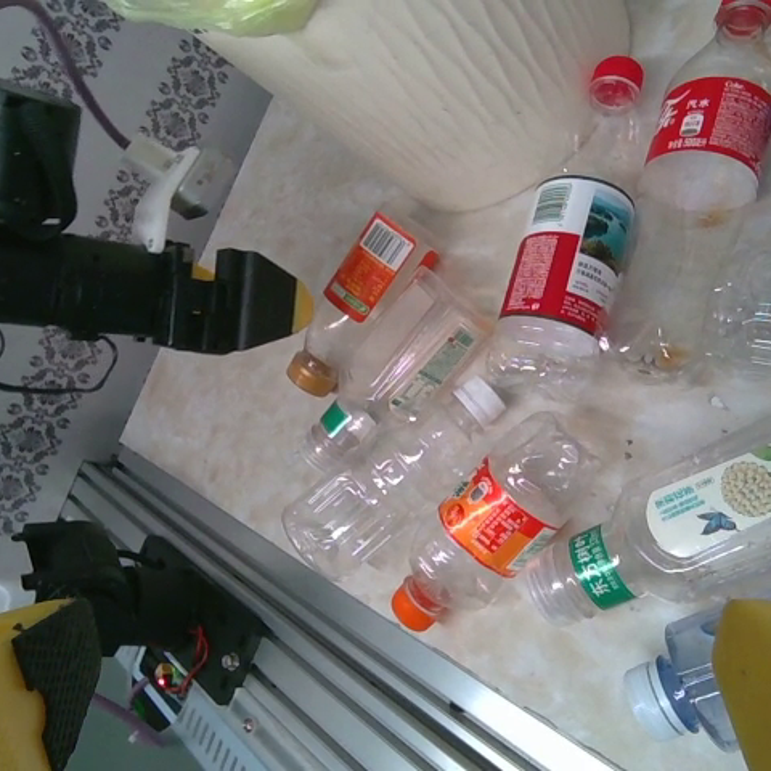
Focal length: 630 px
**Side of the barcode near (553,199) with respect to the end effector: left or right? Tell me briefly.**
The barcode near (553,199)? right.

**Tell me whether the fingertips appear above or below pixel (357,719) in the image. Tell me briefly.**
In the image, the fingertips are above pixel (357,719).

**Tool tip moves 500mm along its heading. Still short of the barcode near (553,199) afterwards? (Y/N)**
N

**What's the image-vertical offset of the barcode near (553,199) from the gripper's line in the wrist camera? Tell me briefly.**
Approximately 12mm up.

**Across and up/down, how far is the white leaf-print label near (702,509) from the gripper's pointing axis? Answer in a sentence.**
You'd move 131mm right and 93mm down.

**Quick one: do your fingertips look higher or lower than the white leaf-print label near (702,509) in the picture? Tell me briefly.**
The fingertips are lower in the picture.

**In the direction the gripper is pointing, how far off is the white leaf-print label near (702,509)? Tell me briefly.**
155mm in the pointing direction.

